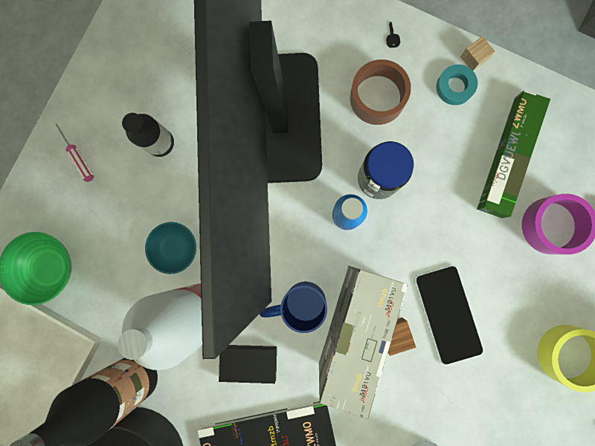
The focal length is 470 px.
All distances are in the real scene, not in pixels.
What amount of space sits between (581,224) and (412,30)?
42.1 centimetres

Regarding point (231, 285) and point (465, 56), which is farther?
point (465, 56)

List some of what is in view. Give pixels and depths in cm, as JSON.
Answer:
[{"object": "bowl", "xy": [170, 247], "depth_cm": 78.6}, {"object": "key", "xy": [393, 38], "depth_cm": 79.5}]

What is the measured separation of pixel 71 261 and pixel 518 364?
744mm

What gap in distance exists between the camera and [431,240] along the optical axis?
2.535 feet

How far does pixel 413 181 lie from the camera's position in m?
0.78

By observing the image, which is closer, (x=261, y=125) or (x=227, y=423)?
(x=261, y=125)

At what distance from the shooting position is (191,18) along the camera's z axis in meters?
0.82

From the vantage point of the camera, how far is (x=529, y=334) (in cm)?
75.6

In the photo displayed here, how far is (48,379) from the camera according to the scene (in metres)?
0.78

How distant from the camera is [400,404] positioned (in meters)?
0.76

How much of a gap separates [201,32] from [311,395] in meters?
0.62

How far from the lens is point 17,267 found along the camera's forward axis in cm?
78.2

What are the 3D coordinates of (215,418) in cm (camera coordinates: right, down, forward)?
(-13.4, 32.1, 76.7)

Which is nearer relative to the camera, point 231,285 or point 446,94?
point 231,285

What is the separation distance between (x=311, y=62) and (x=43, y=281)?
0.58 metres

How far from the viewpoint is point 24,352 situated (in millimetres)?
785

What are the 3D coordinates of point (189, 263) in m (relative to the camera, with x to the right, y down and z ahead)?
(-0.176, 0.066, 0.761)
